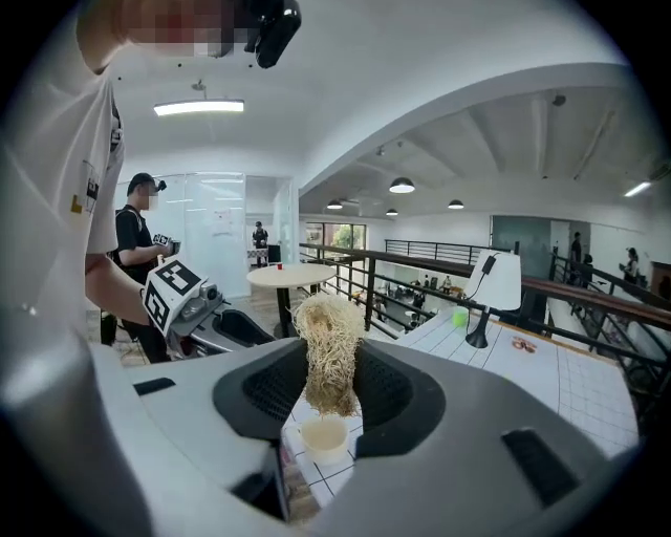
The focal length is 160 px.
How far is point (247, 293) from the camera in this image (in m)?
2.706

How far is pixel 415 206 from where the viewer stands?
516.7cm

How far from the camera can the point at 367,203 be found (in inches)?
206.77

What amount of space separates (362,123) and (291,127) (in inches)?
75.19

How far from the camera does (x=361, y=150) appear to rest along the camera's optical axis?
146.4 cm

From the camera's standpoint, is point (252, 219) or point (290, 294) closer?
point (290, 294)

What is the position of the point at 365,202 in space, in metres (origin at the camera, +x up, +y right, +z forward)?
(2.058, 1.132, 5.215)

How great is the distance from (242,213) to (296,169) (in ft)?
4.087

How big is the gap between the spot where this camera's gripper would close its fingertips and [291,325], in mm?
1930

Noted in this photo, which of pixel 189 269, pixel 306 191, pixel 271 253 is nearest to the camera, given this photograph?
pixel 189 269

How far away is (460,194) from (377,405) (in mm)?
5765

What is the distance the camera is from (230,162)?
6.900 feet

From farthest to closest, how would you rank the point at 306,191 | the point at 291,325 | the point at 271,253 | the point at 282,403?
the point at 271,253 > the point at 306,191 > the point at 291,325 > the point at 282,403

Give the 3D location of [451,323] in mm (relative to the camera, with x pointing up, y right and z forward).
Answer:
(-288, 561, 620)

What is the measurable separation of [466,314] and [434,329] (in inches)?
6.70

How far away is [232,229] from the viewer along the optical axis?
2.412m

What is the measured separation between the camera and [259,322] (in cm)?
23.2

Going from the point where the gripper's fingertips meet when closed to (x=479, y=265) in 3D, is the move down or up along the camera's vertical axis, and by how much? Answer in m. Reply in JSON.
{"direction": "up", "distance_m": 0.041}

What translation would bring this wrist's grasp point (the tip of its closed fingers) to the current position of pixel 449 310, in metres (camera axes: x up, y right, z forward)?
(-0.213, 0.648, 0.631)

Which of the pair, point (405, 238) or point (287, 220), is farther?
point (405, 238)

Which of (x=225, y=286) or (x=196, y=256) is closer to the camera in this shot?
(x=196, y=256)

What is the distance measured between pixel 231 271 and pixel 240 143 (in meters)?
2.230

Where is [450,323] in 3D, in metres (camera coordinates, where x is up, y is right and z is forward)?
(-0.289, 0.558, 0.624)

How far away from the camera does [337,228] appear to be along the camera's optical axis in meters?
5.984

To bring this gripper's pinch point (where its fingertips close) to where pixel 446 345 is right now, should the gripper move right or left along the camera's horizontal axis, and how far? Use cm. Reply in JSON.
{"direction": "right", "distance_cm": 43.8}

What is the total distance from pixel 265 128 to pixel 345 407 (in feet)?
11.392

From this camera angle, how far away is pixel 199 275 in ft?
0.664
